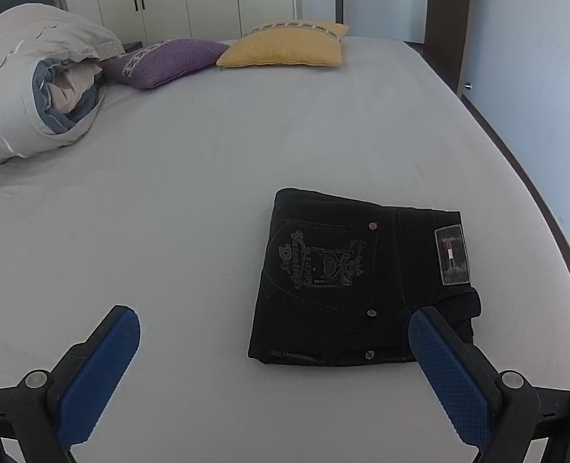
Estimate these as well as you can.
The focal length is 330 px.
Q: Verify: the surface at (384,80) has smaller depth from the camera than the bed @ (187,202).
A: No.
Q: From the bed @ (187,202), how far is the surface at (381,68)?
A: 40.6 inches.
Q: How far is the surface at (281,296) from where the picture was taken?
A: 18.5 inches.
Q: In this picture, how far from the camera is the surface at (484,285)?
A: 20.1 inches.
Q: From the camera's point of view, is the surface at (287,391) more than 9 inches away?
A: Yes.
Q: I need to know if the surface at (381,68) is closer than 73 inches to the camera.
A: Yes.
Q: Say whether the surface at (284,449) sits closer to the lens than the surface at (426,286) does.
A: Yes.
Q: Using depth, how far is the surface at (284,449) from the surface at (287,391)?
A: 3.2 inches.
